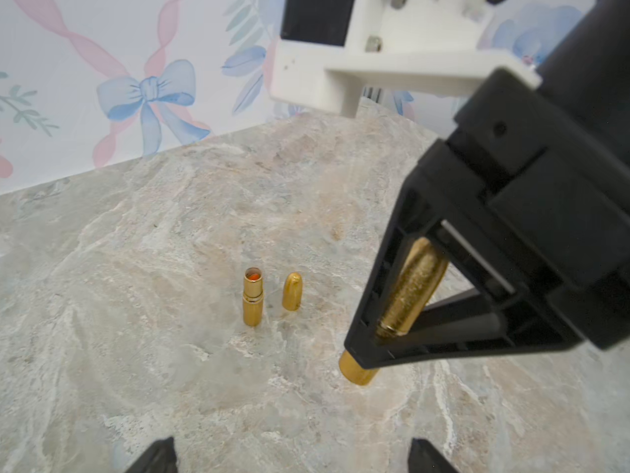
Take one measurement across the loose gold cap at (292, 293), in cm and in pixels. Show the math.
Real size ≈ 4.1 cm
Opposite edges: (291, 311), (294, 272)
Apparent size = √((294 - 291)² + (311 - 272)²) = 39 px
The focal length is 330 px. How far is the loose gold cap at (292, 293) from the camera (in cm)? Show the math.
Distance from the camera = focal length · real size / apparent size = 330 · 4.1 / 39 = 34.7 cm
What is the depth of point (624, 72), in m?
0.080
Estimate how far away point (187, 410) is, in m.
0.265
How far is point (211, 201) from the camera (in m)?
0.447
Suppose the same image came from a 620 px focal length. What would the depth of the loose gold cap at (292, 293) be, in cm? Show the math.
Distance from the camera = focal length · real size / apparent size = 620 · 4.1 / 39 = 65.2 cm
